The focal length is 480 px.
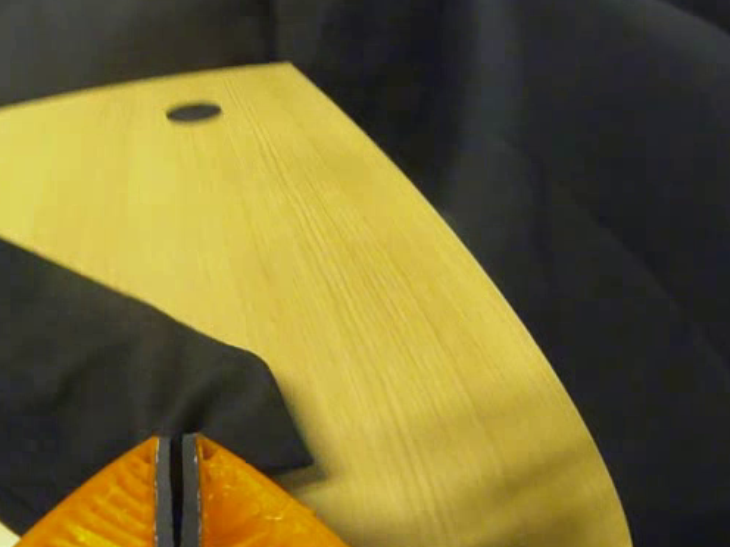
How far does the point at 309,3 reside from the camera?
1.888 feet

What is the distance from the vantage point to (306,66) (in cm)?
64.0

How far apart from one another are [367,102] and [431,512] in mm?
672

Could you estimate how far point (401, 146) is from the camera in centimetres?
79.9

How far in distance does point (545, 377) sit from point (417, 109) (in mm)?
628

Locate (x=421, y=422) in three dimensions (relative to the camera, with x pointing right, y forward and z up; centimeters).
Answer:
(3.0, 21.4, -7.4)

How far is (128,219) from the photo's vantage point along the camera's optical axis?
0.953 ft

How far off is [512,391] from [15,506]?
0.234m

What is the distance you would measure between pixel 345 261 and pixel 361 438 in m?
0.121

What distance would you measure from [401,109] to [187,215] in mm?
547

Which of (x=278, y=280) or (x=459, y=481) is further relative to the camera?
(x=278, y=280)

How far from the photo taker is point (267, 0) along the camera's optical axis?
54.7 centimetres

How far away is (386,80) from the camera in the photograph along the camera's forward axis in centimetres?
70.6

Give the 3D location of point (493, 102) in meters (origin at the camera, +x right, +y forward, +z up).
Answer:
(0.218, 0.688, 0.282)

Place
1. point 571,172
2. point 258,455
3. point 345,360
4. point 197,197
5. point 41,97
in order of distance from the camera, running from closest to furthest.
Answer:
point 258,455 < point 345,360 < point 197,197 < point 41,97 < point 571,172

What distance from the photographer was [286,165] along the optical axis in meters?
0.363

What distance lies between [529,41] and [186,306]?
61.5cm

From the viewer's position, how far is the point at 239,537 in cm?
8.8

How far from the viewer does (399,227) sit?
0.317 meters

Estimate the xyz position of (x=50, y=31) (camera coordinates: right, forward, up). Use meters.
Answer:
(-0.354, 0.447, 0.362)

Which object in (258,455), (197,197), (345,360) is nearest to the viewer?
(258,455)

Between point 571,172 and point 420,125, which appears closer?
point 571,172

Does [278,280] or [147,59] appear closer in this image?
[278,280]
